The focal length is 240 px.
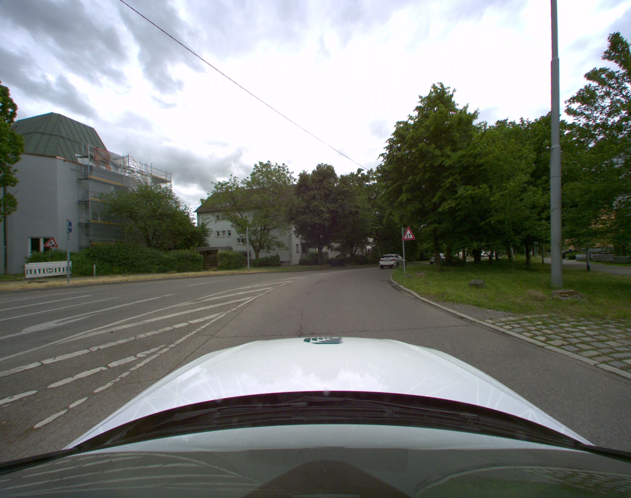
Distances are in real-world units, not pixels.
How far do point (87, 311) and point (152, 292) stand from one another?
3115mm

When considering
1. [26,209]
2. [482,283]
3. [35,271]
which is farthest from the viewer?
[26,209]

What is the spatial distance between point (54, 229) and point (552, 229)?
3253cm

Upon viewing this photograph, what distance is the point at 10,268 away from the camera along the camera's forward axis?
748 inches

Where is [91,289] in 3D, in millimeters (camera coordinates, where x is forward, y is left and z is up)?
(9889, 9554, -1722)

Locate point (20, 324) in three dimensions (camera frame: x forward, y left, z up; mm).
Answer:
(4838, 6134, -1551)

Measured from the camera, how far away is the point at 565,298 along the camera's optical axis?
18.2 feet

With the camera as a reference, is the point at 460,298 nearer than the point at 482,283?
Yes

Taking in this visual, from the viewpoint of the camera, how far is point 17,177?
15835 mm

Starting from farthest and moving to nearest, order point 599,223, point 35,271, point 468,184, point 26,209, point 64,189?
point 64,189 → point 26,209 → point 35,271 → point 468,184 → point 599,223

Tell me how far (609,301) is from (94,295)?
1445 centimetres

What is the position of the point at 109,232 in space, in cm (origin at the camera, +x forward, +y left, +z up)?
(2318, 2068, 143)

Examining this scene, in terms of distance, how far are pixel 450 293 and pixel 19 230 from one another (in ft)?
101

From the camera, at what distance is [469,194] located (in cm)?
1122

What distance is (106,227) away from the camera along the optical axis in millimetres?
23159

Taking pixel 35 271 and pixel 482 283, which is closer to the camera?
pixel 482 283

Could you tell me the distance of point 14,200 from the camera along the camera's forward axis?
15995mm

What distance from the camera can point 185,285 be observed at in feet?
35.2

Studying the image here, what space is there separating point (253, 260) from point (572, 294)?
100 feet

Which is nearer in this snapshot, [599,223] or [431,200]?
[599,223]

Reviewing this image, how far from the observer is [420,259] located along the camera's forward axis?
4759cm

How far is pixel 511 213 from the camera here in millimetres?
10705

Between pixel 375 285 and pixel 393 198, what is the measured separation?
24.0ft
